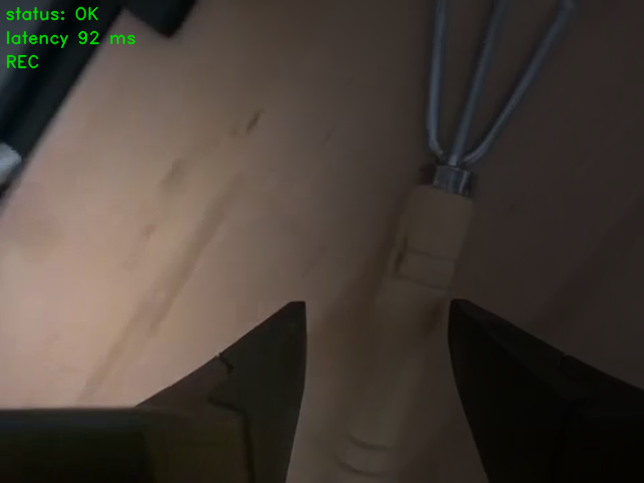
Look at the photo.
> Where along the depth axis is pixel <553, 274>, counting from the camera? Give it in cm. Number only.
11.6
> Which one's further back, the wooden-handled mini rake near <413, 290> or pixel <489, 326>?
wooden-handled mini rake near <413, 290>
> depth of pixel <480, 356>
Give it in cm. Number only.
8.6
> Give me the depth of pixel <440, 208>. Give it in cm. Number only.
11.6
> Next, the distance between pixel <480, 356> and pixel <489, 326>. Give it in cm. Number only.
0.6
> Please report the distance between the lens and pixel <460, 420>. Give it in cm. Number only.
12.3
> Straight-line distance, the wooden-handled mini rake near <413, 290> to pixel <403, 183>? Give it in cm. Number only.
3.0
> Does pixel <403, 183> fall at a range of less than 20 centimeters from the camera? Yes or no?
yes
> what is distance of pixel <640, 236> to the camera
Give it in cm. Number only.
11.2
